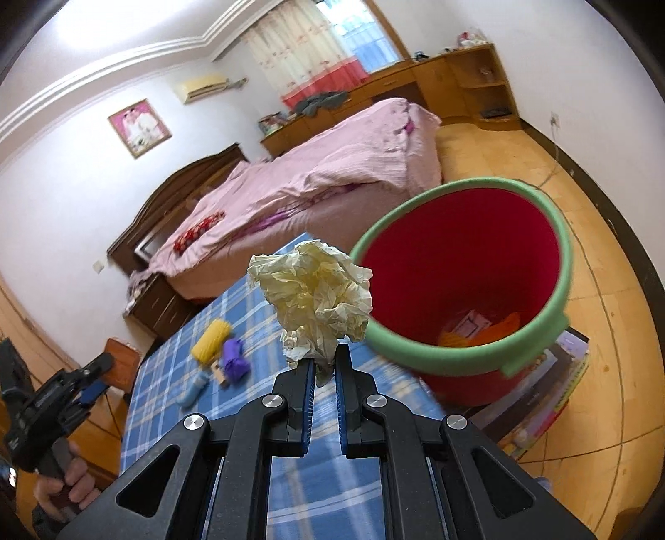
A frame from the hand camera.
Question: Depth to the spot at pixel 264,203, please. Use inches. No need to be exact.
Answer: 42 inches

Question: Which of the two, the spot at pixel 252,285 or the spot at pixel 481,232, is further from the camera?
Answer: the spot at pixel 252,285

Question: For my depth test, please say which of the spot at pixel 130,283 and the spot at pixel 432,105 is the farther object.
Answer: the spot at pixel 432,105

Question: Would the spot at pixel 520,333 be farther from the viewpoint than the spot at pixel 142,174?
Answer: no

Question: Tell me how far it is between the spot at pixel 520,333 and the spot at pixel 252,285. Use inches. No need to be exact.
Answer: 17 inches

